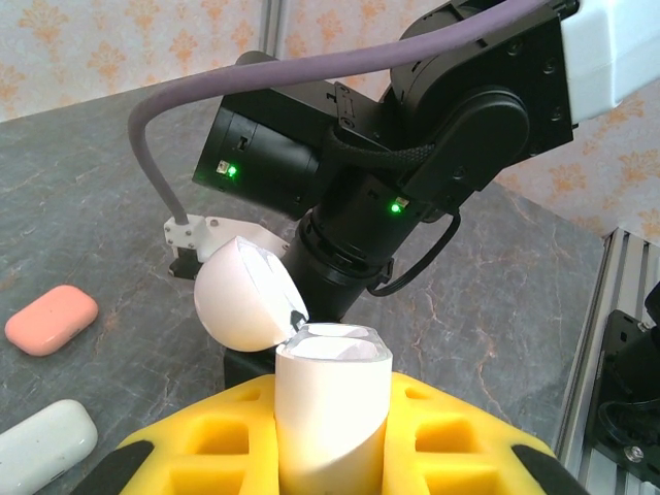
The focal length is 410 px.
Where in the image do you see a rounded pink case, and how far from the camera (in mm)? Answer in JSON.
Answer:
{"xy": [51, 321], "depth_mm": 314}

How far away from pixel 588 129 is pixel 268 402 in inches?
27.14

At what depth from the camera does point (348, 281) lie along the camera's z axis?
23.9cm

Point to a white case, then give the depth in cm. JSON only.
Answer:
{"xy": [46, 444], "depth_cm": 25.6}

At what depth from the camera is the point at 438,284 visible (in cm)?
46.3

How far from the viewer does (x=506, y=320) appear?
0.445 metres

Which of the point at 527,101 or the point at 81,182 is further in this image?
the point at 81,182

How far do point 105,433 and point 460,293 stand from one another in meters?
0.364

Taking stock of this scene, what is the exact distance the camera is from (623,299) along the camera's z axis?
51.4 centimetres

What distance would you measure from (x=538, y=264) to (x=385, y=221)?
40.2 cm

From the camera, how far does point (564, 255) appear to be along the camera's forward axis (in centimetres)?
55.4

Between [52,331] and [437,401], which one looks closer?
[437,401]

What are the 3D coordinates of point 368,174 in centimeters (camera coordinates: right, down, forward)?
(2.2, -3.7, 20.5)

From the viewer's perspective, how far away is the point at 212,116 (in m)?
0.621

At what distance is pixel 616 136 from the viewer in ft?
1.908

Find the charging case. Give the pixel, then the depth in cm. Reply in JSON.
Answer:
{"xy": [330, 403], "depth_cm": 6.4}

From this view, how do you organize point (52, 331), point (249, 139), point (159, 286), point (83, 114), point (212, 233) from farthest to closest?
1. point (83, 114)
2. point (159, 286)
3. point (52, 331)
4. point (212, 233)
5. point (249, 139)

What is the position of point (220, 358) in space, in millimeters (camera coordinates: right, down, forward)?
(-89, 93, 343)

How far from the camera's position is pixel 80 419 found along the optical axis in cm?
27.2

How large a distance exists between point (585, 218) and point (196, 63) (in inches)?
28.44
